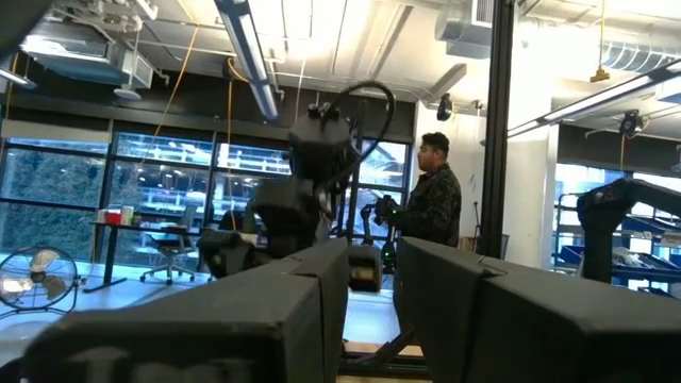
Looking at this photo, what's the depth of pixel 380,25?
About 144.5 inches

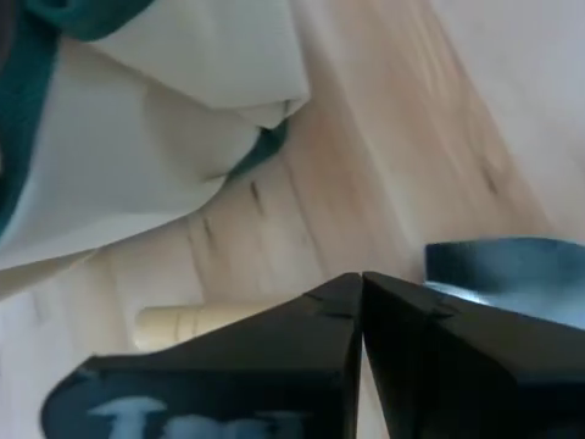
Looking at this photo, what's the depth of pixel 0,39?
About 2.9 inches

